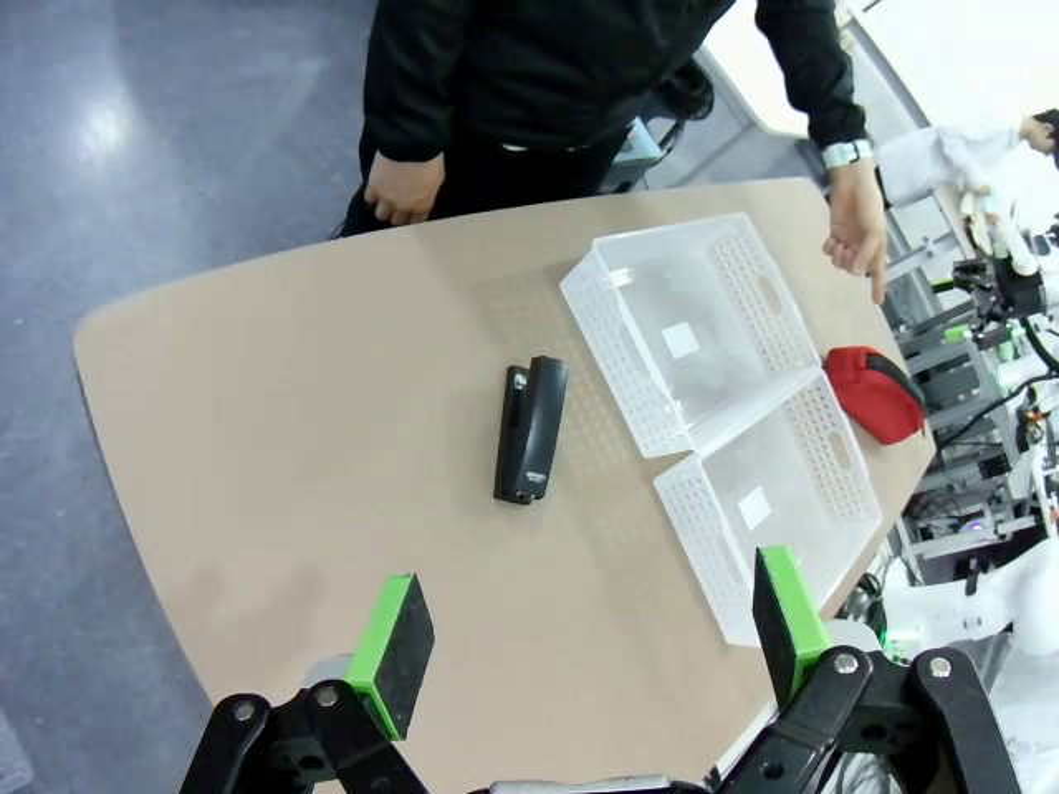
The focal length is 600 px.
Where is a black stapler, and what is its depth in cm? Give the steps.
Position in the image: (535, 389)
Edge pixels: (521, 504), (539, 356)
Size in the image = sqrt((539 - 521)^2 + (504 - 356)^2) = 149 px
Real size: about 11.8 cm
Depth = focal length * real size / size in the image = 600 * 11.8 / 149 = 47.5 cm
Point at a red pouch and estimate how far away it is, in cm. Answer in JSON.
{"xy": [881, 397], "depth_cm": 78.6}
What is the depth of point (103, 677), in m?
0.893
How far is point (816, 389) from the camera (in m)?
0.685
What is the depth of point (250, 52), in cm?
148.5
